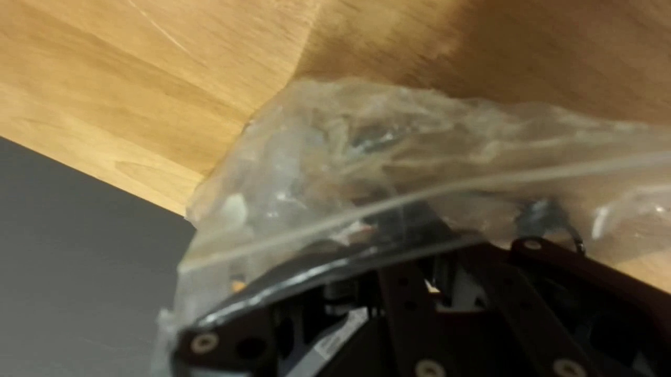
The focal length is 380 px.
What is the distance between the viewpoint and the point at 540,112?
0.151 meters

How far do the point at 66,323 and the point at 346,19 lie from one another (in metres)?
0.518

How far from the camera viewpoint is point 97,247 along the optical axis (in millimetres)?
431

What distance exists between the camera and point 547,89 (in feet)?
0.472

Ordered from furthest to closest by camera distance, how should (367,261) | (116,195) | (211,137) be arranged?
(116,195) > (211,137) > (367,261)

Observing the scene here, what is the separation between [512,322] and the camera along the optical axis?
3.18 inches

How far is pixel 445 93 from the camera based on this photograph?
158mm

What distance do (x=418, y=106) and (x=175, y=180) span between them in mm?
187

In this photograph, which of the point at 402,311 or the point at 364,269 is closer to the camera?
the point at 402,311

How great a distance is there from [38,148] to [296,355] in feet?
0.991

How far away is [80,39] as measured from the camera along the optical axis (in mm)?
194

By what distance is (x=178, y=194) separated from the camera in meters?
0.285

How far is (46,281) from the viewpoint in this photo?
17.76 inches

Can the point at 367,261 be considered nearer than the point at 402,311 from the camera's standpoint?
No

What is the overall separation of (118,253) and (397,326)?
447 millimetres

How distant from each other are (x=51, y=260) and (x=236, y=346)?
0.478 m

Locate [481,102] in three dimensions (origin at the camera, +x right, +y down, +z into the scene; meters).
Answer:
(0.058, -0.035, 0.156)

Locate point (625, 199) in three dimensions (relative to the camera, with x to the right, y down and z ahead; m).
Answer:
(0.129, 0.004, 0.172)

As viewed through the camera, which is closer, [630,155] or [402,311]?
[402,311]

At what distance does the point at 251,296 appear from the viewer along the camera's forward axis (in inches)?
3.81

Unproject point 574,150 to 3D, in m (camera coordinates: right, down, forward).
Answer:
(0.098, -0.016, 0.159)

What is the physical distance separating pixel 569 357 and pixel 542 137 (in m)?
0.111

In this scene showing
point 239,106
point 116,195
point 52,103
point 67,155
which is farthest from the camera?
point 116,195
